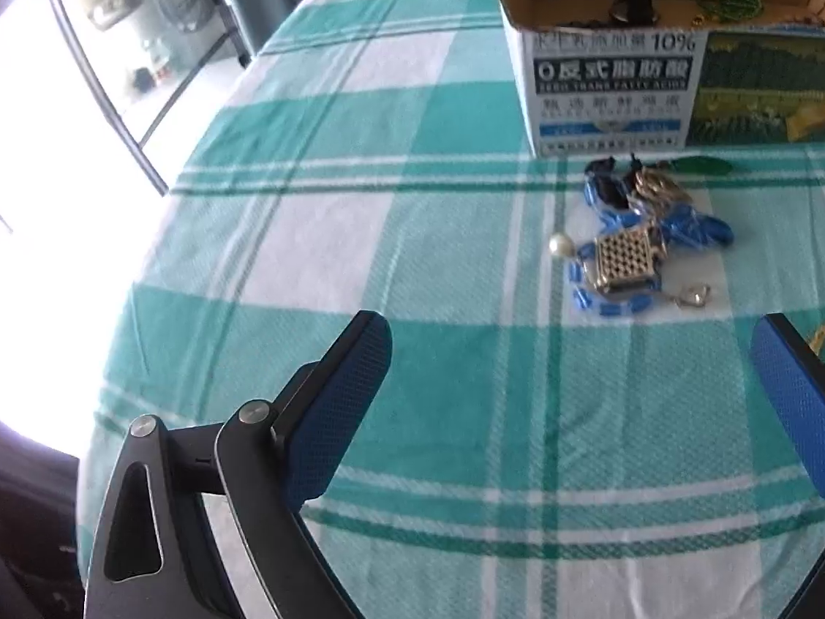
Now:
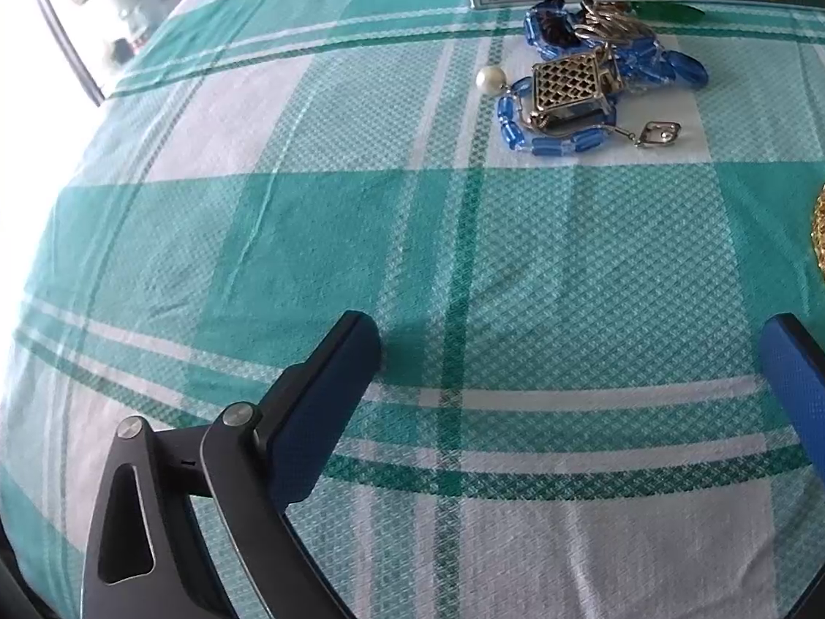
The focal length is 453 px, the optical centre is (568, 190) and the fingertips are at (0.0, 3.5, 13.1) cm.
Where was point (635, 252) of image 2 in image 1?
[675, 392]
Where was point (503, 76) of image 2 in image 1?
[571, 243]
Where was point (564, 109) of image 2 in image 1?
[623, 280]
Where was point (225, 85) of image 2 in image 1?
[306, 212]
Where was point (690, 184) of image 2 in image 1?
[715, 338]
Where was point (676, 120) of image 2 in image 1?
[707, 281]
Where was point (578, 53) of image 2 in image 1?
[632, 224]
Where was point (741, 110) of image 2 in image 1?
[757, 267]
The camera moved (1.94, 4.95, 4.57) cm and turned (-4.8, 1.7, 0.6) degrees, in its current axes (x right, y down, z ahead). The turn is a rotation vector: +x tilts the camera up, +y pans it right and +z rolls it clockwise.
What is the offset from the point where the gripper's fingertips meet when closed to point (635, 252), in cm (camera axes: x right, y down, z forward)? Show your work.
In image 1: (675, 392)
Lens distortion: too large to triangulate
Depth ≈ 12.7 cm
Right of the camera = (x - centre x) · depth / focal length = (635 - 568) · 12.7 / 453 = 1.9 cm
Down from the camera = (y - centre y) · depth / focal length = (252 - 190) · 12.7 / 453 = 1.7 cm
From the fingertips = (right, down, depth) - fingertips = (1.9, 1.7, 12.7) - (0.0, 3.5, 13.1) = (1.9, -1.8, -0.4) cm
Between the fingers? maybe
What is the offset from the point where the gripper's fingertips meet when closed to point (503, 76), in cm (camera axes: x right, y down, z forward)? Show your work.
In image 1: (571, 243)
Lens distortion: small
With the camera's turn undone = (571, 243) rotated by (4.8, -1.7, -0.6) degrees = (558, 205)
Disparity in y = 205 - 76 = 129 px
Pixels from centre = 205 - 190 = 15 px
Depth = (focal length · move down - pixels from centre · move ahead) / disparity = (453 · 4.95 - 15 · 4.57) / 129 = (2242.35 - 68.55) / 129 = 2173.8 / 129 = 16.9 cm
Right of the camera = (x - centre x) · depth / focal length = (503 - 568) · 16.9 / 453 = -2.4 cm
Down from the camera = (y - centre y) · depth / focal length = (76 - 190) · 16.9 / 453 = -4.3 cm
From the fingertips = (right, down, depth) - fingertips = (-2.4, -4.3, 16.9) - (0.0, 3.5, 13.1) = (-2.4, -7.8, 3.8) cm
Between the fingers? no
